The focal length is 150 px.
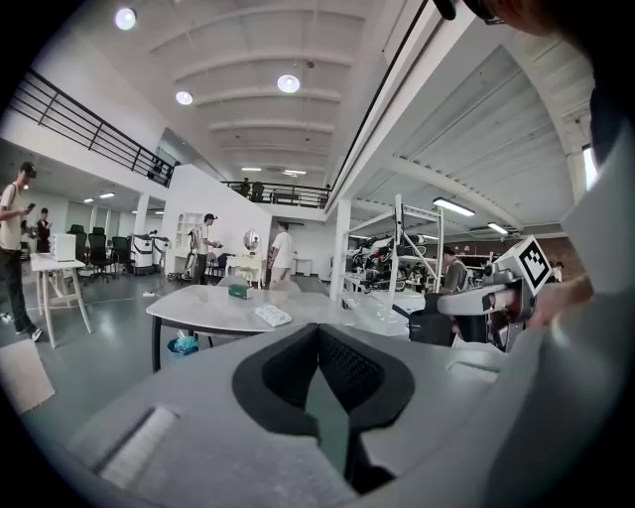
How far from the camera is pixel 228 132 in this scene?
5.166 metres

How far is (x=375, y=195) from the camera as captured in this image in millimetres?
3621

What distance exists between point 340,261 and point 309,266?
2.877 m

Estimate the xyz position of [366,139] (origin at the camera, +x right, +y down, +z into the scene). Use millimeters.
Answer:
(715, -1591, 1786)

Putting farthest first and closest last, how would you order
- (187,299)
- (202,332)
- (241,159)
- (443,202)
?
(241,159) → (443,202) → (187,299) → (202,332)

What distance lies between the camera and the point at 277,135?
18.564ft

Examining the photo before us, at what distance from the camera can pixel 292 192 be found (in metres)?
6.079

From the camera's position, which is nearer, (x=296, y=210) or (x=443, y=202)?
(x=443, y=202)

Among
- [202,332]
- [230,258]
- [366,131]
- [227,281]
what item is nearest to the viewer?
[202,332]

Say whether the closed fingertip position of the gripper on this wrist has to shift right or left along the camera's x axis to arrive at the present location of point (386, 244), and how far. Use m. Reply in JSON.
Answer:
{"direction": "right", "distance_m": 0.766}

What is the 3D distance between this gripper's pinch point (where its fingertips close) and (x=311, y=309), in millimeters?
926

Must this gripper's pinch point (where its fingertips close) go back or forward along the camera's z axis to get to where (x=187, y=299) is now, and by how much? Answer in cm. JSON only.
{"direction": "forward", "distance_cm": 64.0}

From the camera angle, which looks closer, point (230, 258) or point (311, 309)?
point (311, 309)

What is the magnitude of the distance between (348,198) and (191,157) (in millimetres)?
7155

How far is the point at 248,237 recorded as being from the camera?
13.790 ft

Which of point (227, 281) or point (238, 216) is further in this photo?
point (238, 216)

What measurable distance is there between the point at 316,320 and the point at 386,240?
1.308 meters

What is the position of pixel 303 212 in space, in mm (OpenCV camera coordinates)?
(-535, -1511, 5844)

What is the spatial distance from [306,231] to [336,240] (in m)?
2.852

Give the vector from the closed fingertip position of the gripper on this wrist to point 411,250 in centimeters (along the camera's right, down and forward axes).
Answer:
(95.5, -5.4, 126.2)

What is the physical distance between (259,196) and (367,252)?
5696mm

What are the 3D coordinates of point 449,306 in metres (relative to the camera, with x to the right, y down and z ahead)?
(0.168, 0.070, 0.145)

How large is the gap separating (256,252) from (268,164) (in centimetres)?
609.1

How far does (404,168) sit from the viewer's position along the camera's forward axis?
199.2 centimetres

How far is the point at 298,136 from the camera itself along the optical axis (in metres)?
5.714

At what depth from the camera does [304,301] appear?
44.29 inches

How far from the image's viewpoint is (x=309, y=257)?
616.4 centimetres
